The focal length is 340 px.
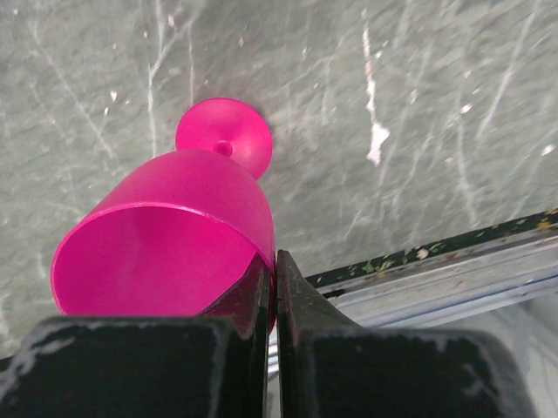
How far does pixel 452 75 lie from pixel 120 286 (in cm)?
28.8

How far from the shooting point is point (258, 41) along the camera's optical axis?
24.5cm

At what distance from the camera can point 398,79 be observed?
0.896 ft

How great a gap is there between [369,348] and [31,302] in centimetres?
37.5

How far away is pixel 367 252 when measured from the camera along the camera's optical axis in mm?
350

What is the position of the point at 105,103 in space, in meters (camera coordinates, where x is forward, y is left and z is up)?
(0.248, 0.126, 0.079)

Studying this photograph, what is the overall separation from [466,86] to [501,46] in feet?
0.12

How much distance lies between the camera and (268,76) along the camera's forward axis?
25.7cm

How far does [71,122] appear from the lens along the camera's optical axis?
250mm

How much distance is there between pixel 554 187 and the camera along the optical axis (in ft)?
1.15

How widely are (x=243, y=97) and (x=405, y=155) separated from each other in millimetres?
153

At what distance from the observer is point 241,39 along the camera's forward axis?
0.24m

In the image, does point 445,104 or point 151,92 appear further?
point 445,104

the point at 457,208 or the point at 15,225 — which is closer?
the point at 15,225

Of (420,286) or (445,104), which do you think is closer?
(445,104)

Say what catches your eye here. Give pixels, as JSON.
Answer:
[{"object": "pink wine glass", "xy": [175, 226]}]

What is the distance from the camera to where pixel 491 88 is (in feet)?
0.95

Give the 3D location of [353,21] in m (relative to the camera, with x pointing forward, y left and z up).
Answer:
(0.249, -0.055, 0.140)
